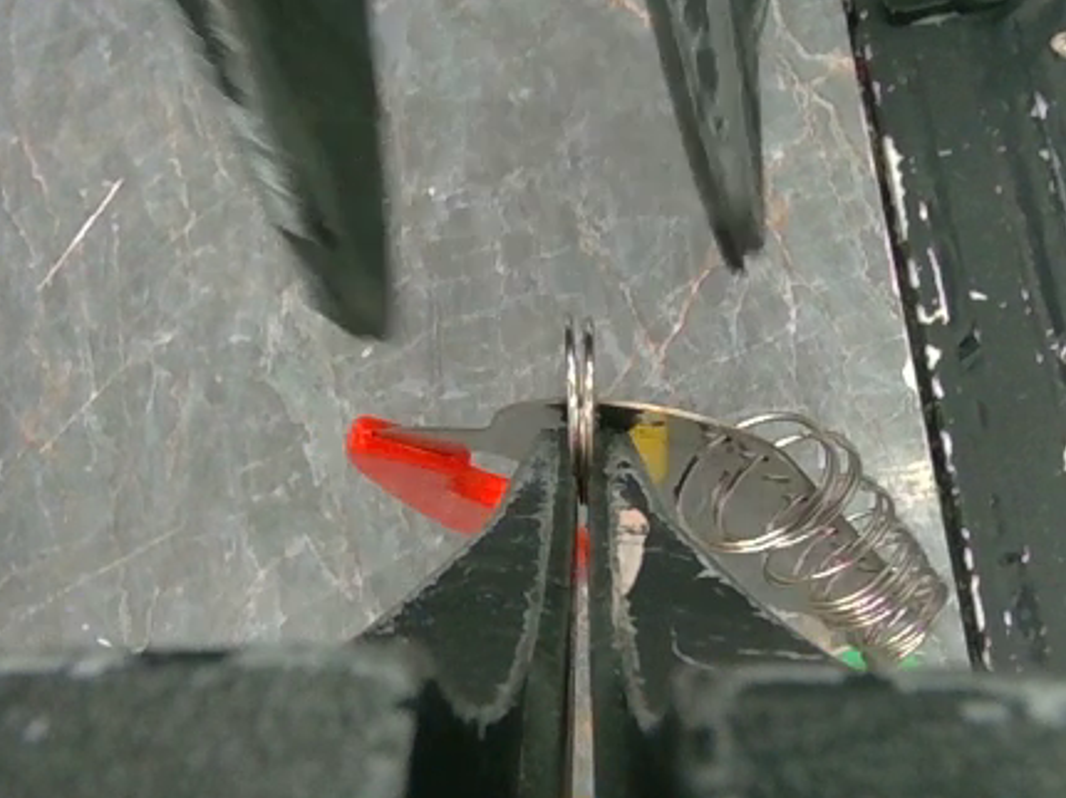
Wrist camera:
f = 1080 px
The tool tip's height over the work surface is 25 cm.
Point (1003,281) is 0 cm above the work surface.
